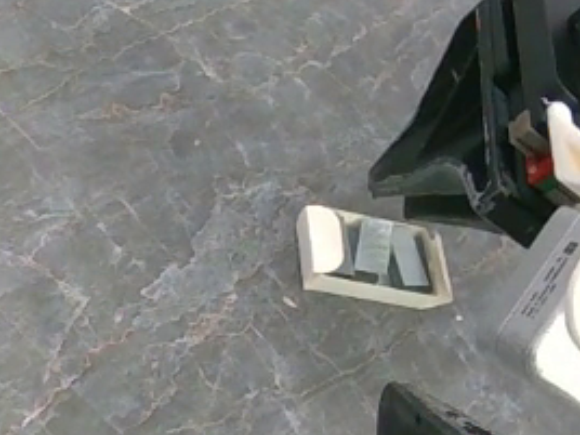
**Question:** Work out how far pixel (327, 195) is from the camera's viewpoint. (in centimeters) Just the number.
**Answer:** 39.8

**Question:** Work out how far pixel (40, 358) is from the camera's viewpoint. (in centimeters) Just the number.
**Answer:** 29.4

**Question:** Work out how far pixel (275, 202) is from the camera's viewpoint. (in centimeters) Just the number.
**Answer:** 38.2

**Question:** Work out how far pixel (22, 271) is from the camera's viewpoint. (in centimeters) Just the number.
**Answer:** 30.7

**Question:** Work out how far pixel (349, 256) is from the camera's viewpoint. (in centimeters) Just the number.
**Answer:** 36.6

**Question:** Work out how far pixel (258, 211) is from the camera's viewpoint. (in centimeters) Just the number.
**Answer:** 37.5

